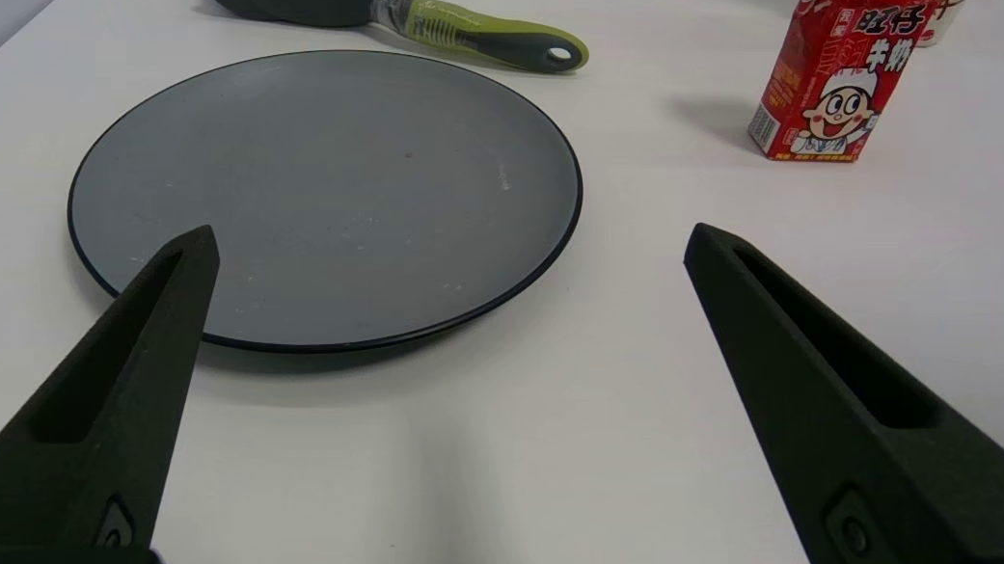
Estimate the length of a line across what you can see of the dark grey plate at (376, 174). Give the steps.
Actual size: about 21.3 cm
Edge pixels: (69, 201), (580, 201)
Size in the image = 580 - 69 = 511 px
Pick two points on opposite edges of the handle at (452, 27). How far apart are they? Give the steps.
Actual size: about 14.8 cm
Edge pixels: (372, 8), (587, 59)
Size in the image = sqrt((587 - 372)^2 + (59 - 8)^2) = 221 px
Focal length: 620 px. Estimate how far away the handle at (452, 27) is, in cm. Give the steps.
Depth = focal length * actual size / size in the image = 620 * 14.8 / 221 = 41.5 cm
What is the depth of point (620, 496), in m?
0.187
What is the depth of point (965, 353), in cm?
23.1
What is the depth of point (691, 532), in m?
0.180
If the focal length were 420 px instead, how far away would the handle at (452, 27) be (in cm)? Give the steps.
Depth = focal length * actual size / size in the image = 420 * 14.8 / 221 = 28.1 cm
